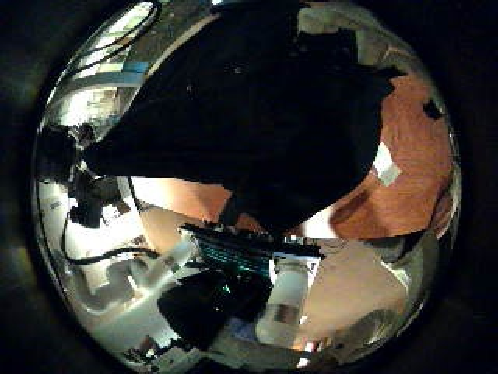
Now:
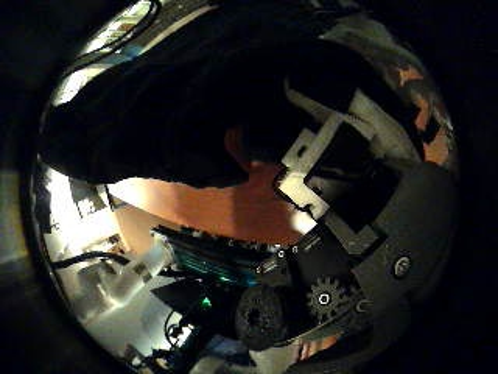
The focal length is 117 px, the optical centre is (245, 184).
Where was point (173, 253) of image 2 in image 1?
[198, 246]
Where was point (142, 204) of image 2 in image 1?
[169, 205]
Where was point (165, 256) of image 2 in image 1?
[191, 249]
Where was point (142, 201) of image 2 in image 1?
[169, 202]
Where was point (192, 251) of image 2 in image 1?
[215, 244]
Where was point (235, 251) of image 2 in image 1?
[254, 243]
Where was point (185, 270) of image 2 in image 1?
[209, 261]
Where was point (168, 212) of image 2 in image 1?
[194, 211]
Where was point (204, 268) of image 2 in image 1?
[225, 259]
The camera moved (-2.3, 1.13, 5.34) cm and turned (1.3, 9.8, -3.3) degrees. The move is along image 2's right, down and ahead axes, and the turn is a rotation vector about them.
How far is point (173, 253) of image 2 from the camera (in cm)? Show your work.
In image 1: (198, 246)
Lens distortion: too large to triangulate
Depth: about 36.3 cm
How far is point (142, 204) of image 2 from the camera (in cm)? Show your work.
In image 1: (169, 205)
Lens distortion: too large to triangulate
Depth: about 27.1 cm
